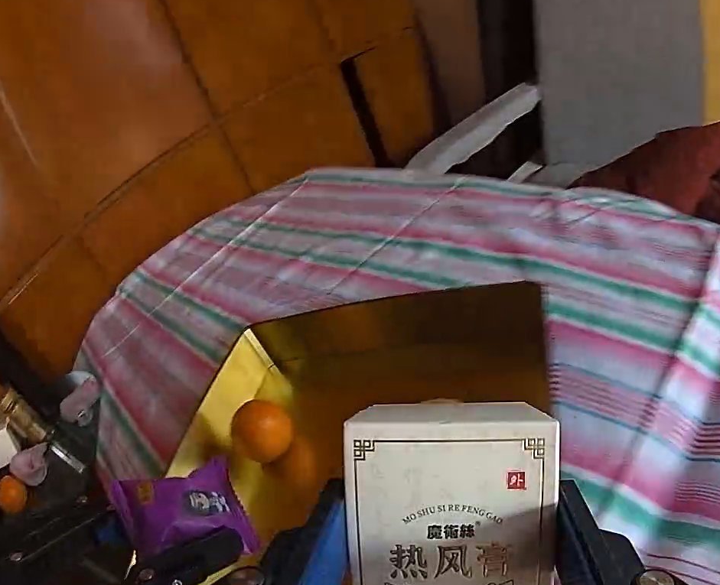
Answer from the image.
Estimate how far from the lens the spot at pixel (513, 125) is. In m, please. 1.06
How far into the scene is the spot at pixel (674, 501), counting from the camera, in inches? 8
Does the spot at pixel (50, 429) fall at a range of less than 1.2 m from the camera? yep
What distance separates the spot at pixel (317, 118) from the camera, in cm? 118
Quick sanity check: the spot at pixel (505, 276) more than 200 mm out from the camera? yep
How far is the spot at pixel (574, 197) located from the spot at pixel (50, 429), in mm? 773
